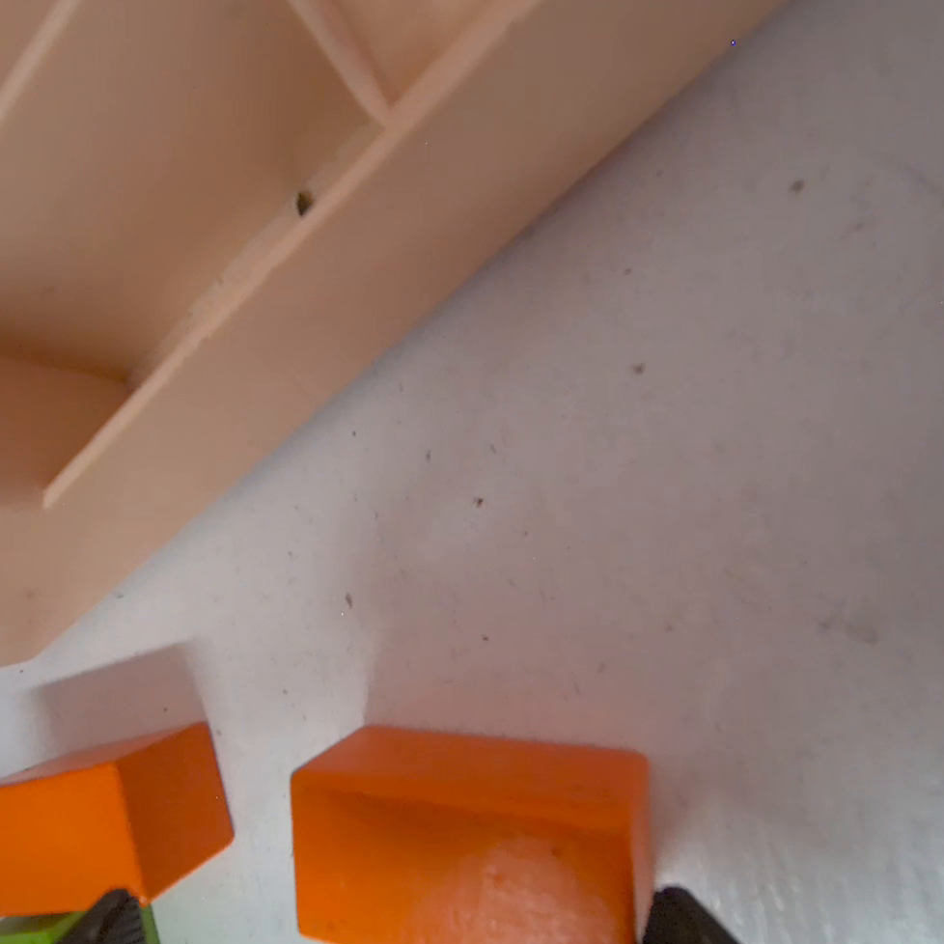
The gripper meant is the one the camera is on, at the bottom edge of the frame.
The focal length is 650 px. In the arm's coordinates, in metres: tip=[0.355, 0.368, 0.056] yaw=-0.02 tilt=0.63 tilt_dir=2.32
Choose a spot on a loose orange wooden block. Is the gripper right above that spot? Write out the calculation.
Loose orange wooden block: at (469, 871)
Spot straight below the gripper: (444, 878)
Error right in the picture ≈ 0.004 m
Error up in the picture ≈ 0.002 m
Picture right, in the arm's axes = (cos(yaw), sin(yaw)) = (cos(-0.02), sin(-0.02)) = (1.000, -0.020)
Picture up, in the arm's axes = (-sin(yaw), cos(yaw)) = (0.020, 1.000)
Move = error right × picture right + error up × picture up = 0.004 × (1.000, -0.020) + 0.002 × (0.020, 1.000) = (0.004, 0.002) m
New position = tip + move = (0.355, 0.368) + (0.004, 0.002) = (0.359, 0.370) m
Length of the move = √(0.004² + 0.002²) = 0.004 m
Lined up (within 0.02 m)? 0.004 < 0.02, so yes
